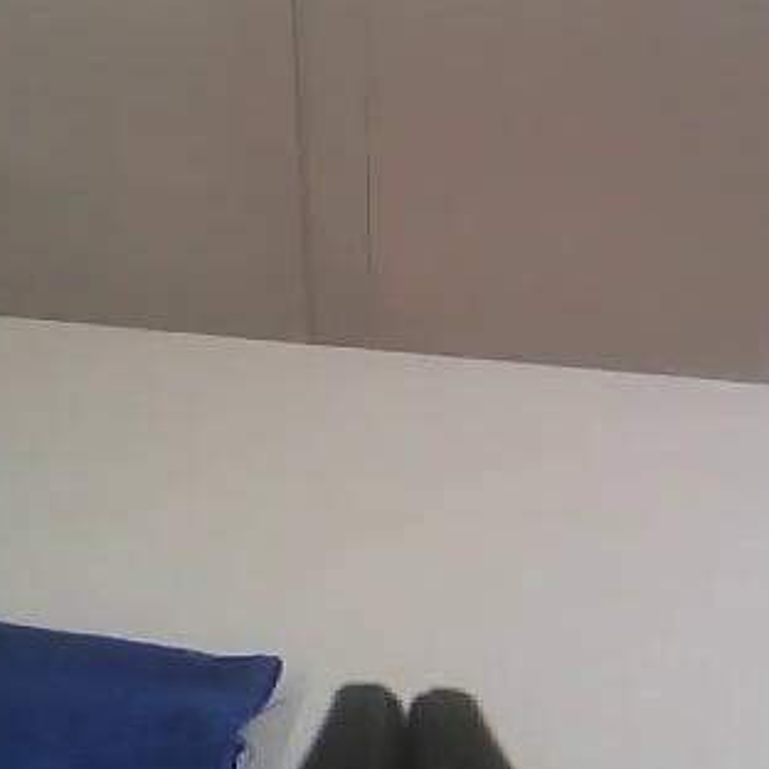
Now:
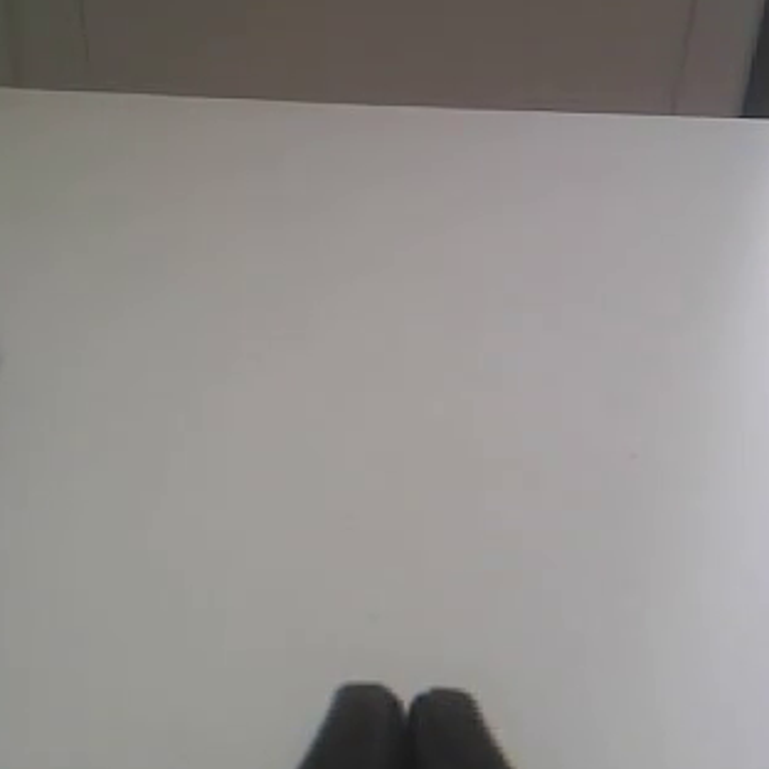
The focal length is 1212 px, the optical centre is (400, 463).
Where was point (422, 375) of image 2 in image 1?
[689, 743]
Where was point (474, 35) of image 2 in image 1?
[750, 252]
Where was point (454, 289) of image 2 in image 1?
[723, 630]
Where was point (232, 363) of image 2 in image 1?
[510, 711]
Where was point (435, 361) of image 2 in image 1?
[701, 725]
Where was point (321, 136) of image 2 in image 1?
[598, 418]
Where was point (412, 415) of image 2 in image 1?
out of view
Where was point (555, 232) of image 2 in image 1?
out of view
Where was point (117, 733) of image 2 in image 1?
out of view
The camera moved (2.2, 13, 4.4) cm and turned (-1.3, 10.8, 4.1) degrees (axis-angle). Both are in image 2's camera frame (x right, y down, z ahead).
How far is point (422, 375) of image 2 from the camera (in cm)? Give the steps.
Same point in image 1: (689, 743)
Lens distortion: small
With the camera's turn undone = (689, 743) rotated by (1.3, -10.8, -4.1) degrees = (472, 694)
Disparity in y = 694 - 375 = 319 px
Pixels from centre = 694 - 463 = 231 px
Depth = (focal length * move down - pixels from centre * move ahead) / disparity = (1212 * 13 - 231 * 4.4) / 319 = (15756 - 1016.4) / 319 = 14739.6 / 319 = 46.2 cm
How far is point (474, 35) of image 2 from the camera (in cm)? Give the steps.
Same point in image 1: (750, 252)
Lens distortion: small
With the camera's turn undone = (750, 252) rotated by (1.3, -10.8, -4.1) degrees = (497, 215)
Disparity in y = 215 - 35 = 180 px
Pixels from centre = 215 - 463 = -248 px
Depth = (focal length * move down - pixels from centre * move ahead) / disparity = (1212 * 13 - (-248) * 4.4) / 180 = (15756 - (-1091.2)) / 180 = 16847.2 / 180 = 93.6 cm
